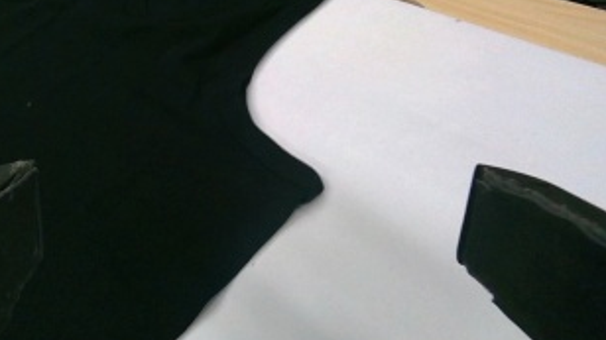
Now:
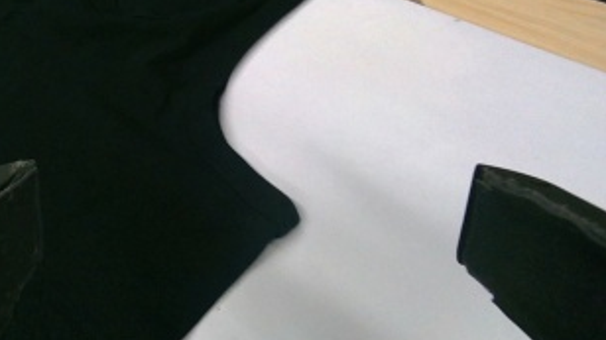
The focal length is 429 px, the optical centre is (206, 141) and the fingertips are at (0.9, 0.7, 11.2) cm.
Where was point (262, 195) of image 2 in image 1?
[289, 167]
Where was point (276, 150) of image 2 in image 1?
[300, 130]
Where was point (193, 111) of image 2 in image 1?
[223, 98]
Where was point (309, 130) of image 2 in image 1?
[329, 114]
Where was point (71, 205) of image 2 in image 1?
[115, 179]
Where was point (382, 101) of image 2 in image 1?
[394, 89]
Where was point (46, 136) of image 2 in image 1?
[89, 122]
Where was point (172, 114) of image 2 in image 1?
[204, 102]
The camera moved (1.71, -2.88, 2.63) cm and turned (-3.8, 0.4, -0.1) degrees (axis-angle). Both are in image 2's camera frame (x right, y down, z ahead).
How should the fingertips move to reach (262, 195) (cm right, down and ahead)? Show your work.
Match in image 1: (289, 167)
Lens distortion: small
Without the rotation = (289, 167) rotated by (3.8, -0.4, 0.1) degrees = (286, 139)
Disparity in y = 139 - 195 = -56 px
Pixels from centre = 139 - 141 = -2 px
Depth = (focal length · move down - pixels from centre · move ahead) / disparity = (429 · (-2.88) - (-2) · 2.63) / (-56) = (-1235.52 - (-5.26)) / (-56) = -1230.26 / (-56) = 22.0 cm
Right of the camera = (x - centre x) · depth / focal length = (262 - 206) · 22.0 / 429 = 2.9 cm
Down from the camera = (y - centre y) · depth / focal length = (195 - 141) · 22.0 / 429 = 2.8 cm
Offset = (right, down, depth) - fingertips = (2.9, 2.8, 22.0) - (0.9, 0.7, 11.2) = (2.0, 2.1, 10.8) cm
Between the fingers? no
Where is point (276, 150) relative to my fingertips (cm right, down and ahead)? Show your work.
Match in image 1: (300, 130)
Lens distortion: small
Without the rotation = (300, 130) rotated by (3.8, -0.4, 0.1) degrees = (297, 102)
Disparity in y = 102 - 150 = -48 px
Pixels from centre = 102 - 141 = -39 px
Depth = (focal length · move down - pixels from centre · move ahead) / disparity = (429 · (-2.88) - (-39) · 2.63) / (-48) = (-1235.52 - (-102.57)) / (-48) = -1132.95 / (-48) = 23.6 cm
Right of the camera = (x - centre x) · depth / focal length = (276 - 206) · 23.6 / 429 = 3.9 cm
Down from the camera = (y - centre y) · depth / focal length = (150 - 141) · 23.6 / 429 = 0.5 cm
Offset = (right, down, depth) - fingertips = (3.9, 0.5, 23.6) - (0.9, 0.7, 11.2) = (3.0, -0.2, 12.4) cm
Between the fingers? no
